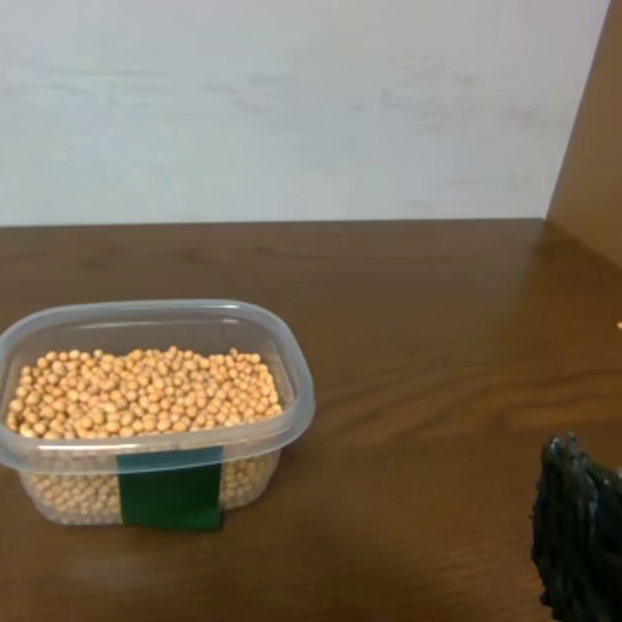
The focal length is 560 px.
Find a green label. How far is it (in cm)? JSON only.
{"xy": [170, 498], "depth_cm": 26.2}
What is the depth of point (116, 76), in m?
0.527
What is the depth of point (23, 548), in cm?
26.9
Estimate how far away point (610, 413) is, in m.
0.375
